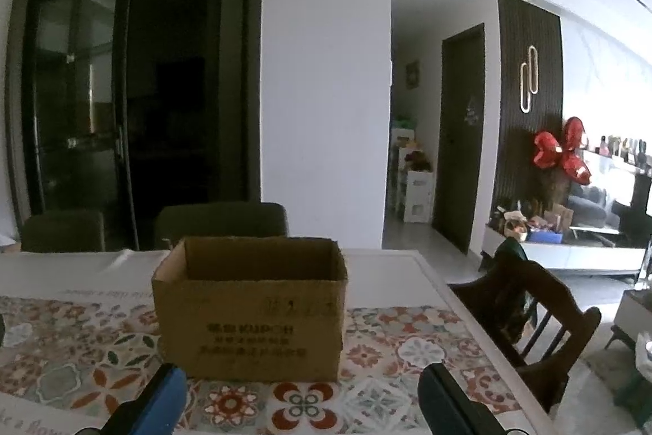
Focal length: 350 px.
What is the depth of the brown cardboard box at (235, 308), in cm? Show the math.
Actual size ~ 22.6 cm
Opposite edges: (155, 308), (343, 310)
Apparent size = sqrt((343 - 155)**2 + (310 - 308)**2) = 188 px
Distance from the camera = focal length * actual size / apparent size = 350 * 22.6 / 188 = 42.1 cm
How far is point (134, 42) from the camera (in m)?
1.359
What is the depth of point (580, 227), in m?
2.306
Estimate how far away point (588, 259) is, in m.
2.165
